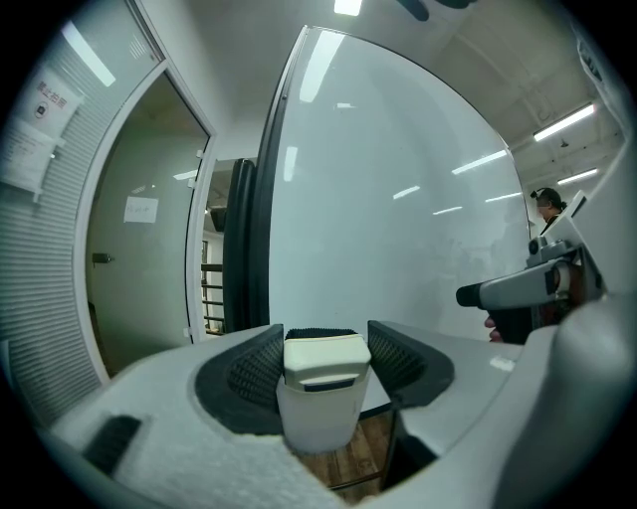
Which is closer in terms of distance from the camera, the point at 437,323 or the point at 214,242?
the point at 437,323

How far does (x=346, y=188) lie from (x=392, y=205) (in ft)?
0.195

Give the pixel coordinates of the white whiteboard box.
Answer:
[317,423]

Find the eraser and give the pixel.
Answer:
[327,357]

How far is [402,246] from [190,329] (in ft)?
5.674

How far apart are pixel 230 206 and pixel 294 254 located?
0.072m

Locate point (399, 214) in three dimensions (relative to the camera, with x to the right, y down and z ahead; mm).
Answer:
(94, -48, 165)

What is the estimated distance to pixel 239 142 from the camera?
51.28 inches

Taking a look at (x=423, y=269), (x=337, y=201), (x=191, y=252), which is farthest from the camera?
(x=191, y=252)

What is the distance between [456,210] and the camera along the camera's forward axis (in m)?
0.191

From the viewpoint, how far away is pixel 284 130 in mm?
139

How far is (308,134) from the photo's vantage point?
0.474ft

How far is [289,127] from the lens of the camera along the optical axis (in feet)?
0.460

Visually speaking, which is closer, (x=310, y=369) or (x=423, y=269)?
(x=310, y=369)

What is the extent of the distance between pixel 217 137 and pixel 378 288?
78.96 inches

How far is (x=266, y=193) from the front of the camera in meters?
0.132

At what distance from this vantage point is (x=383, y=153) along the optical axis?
164mm

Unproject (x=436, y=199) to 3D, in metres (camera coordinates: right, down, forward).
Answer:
(0.169, -0.080, 0.181)

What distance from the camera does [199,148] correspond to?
1050 mm
